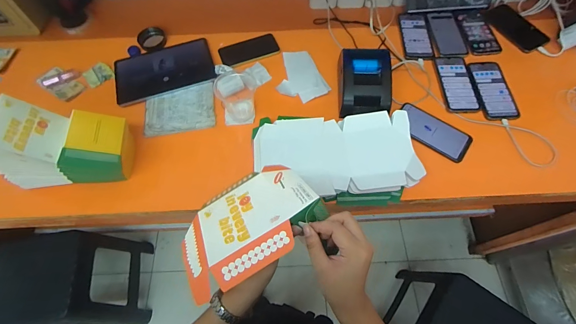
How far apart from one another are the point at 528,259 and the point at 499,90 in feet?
2.838

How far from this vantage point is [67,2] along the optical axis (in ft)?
2.570

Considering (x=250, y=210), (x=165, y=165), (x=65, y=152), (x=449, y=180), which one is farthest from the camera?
(x=165, y=165)

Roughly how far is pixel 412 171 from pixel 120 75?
737 millimetres

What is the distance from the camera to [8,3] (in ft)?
2.395

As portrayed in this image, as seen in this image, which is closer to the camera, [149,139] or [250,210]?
[250,210]

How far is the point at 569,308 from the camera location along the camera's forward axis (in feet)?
3.567

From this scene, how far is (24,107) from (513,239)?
148.7 cm

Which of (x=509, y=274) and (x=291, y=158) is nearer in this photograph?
(x=291, y=158)

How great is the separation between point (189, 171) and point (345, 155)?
1.199 ft

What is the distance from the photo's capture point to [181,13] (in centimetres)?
93.2

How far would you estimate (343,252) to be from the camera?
32.4cm

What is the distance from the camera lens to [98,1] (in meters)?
0.843

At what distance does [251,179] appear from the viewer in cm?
43.2

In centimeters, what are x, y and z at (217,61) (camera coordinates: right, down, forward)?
(-18.0, -25.8, 75.7)

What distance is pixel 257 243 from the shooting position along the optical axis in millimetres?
341

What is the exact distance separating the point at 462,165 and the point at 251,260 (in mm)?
525

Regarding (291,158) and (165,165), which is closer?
(291,158)

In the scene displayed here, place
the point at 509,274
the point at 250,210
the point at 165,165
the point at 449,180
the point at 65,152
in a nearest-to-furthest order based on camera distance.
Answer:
the point at 250,210 → the point at 65,152 → the point at 449,180 → the point at 165,165 → the point at 509,274

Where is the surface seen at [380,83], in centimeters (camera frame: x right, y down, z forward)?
(20.3, -17.4, 65.0)

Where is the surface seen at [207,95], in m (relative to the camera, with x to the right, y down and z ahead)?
(-0.196, -0.161, 0.715)

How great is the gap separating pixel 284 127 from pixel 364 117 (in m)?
0.178

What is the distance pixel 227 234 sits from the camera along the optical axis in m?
0.367
